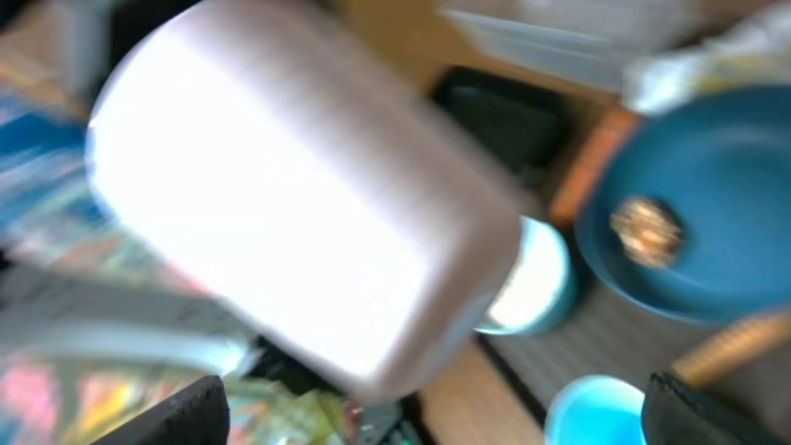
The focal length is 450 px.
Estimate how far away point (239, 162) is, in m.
0.085
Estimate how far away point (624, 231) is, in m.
0.397
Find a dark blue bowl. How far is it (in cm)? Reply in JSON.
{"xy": [761, 160], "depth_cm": 36.3}
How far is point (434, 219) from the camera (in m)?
0.082
